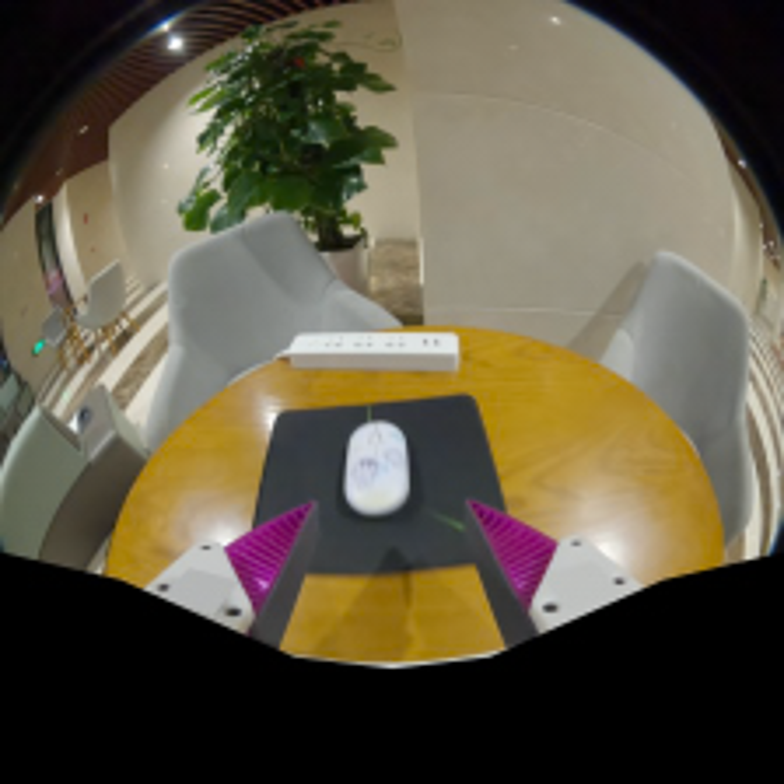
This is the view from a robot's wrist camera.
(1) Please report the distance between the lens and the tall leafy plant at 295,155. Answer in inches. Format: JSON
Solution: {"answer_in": 37.4}
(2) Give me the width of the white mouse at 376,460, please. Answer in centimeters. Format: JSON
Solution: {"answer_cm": 5.5}
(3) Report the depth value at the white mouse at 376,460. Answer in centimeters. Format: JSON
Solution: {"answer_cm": 28.1}
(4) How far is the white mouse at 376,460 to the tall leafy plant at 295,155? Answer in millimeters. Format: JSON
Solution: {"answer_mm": 1312}
